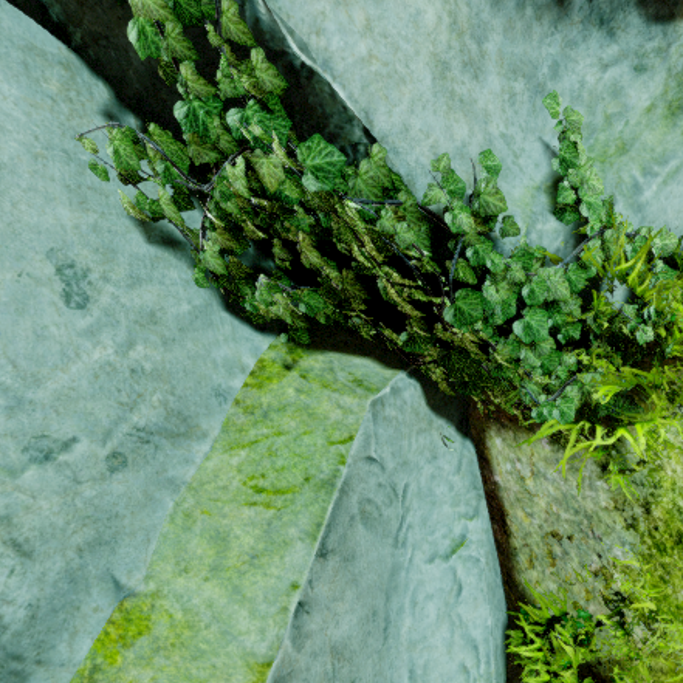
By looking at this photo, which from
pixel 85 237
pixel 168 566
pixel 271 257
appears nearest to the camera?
pixel 168 566

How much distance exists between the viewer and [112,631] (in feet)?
6.95

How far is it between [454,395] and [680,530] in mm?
1511

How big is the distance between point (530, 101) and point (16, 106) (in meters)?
2.52

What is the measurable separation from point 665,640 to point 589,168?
261 centimetres

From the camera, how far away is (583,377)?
8.38 feet

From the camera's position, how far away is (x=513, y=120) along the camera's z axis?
277 cm

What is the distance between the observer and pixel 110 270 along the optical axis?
2.64 m

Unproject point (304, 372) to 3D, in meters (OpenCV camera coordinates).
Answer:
(-0.20, 0.20, 2.93)

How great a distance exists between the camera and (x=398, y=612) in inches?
107

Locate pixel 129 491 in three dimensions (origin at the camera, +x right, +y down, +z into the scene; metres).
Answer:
(-0.99, 0.72, 2.38)

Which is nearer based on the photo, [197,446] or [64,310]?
[64,310]

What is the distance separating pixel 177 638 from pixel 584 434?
2.26 m

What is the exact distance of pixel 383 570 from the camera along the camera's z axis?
2657mm

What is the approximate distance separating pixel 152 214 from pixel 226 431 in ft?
3.78

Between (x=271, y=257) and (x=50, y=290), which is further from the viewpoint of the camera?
(x=271, y=257)

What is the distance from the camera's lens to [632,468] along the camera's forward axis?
2507mm

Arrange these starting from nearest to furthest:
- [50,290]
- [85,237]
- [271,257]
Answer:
[50,290] < [85,237] < [271,257]

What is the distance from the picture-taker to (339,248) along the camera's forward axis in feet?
9.57

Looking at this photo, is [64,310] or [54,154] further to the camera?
[54,154]

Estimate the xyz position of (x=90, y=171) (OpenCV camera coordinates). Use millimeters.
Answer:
(-1207, -808, 2701)

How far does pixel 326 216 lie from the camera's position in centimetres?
249

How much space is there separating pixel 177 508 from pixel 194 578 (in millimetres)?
366
